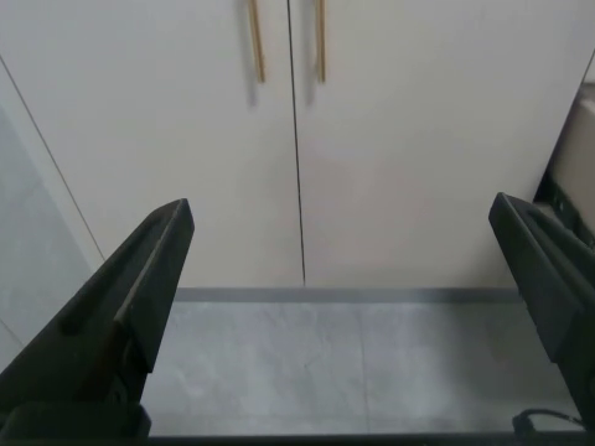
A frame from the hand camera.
camera range to the point at (311, 200) - 69.0 cm
the point at (412, 113) to the point at (72, 88) dist - 48.5 cm
the point at (386, 108) distance from the point at (393, 112) - 1.2 cm
estimated depth of the point at (386, 108) - 57.8 cm
viewer distance to the point at (262, 271) - 81.2 cm
